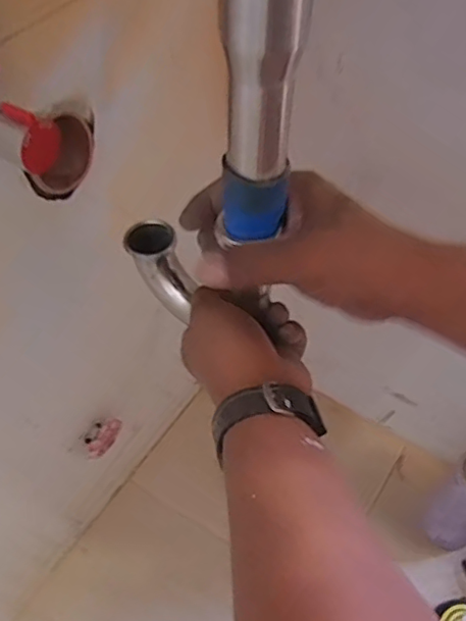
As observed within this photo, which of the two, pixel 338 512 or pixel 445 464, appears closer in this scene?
pixel 338 512

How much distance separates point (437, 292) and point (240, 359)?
120mm

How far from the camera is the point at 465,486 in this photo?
609mm

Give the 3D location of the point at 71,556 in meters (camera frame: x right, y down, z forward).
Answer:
(-0.201, 0.307, 0.698)

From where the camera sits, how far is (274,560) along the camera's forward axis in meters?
0.257

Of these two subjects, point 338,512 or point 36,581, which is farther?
point 36,581

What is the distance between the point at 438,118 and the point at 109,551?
60.4cm

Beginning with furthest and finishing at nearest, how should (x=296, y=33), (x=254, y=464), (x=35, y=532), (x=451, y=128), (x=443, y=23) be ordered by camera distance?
1. (x=35, y=532)
2. (x=451, y=128)
3. (x=443, y=23)
4. (x=254, y=464)
5. (x=296, y=33)

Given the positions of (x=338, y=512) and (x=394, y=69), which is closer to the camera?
(x=338, y=512)

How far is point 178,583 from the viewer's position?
705 millimetres

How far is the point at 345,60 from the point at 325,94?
34 mm

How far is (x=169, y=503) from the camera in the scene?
765mm

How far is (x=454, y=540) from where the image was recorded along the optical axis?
0.677 m

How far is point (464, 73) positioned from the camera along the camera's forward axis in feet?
1.552

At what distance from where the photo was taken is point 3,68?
14.59 inches

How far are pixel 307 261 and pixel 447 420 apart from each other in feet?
1.691

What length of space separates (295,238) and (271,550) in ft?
0.537

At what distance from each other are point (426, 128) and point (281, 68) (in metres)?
0.292

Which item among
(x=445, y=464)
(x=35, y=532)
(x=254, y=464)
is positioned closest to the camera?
(x=254, y=464)

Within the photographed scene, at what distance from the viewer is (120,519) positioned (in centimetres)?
74.3

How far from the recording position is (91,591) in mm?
678

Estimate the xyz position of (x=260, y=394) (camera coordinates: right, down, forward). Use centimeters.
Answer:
(1.6, 5.0, 34.2)

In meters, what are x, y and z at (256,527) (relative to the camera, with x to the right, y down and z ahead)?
(0.011, 0.107, 0.278)
